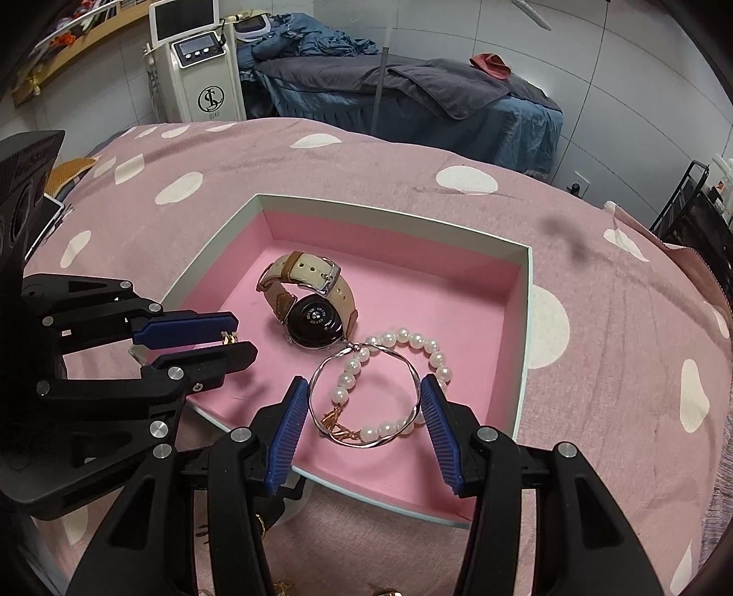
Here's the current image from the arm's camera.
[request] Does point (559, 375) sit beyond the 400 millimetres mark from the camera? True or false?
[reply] false
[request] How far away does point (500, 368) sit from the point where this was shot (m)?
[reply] About 0.141 metres from the camera.
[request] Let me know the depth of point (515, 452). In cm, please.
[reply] Close to 6.4 centimetres.
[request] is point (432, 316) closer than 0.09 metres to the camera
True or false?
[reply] false
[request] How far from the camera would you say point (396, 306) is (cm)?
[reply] 18.2 centimetres, roughly.
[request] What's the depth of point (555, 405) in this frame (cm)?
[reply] Estimated at 13.3 centimetres.
